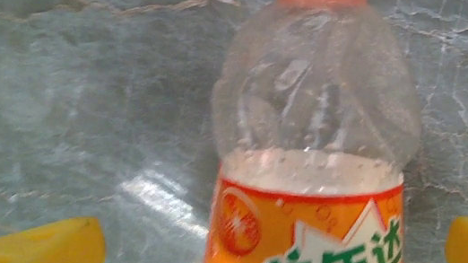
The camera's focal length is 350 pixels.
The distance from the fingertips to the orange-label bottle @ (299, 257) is 0.022 m.
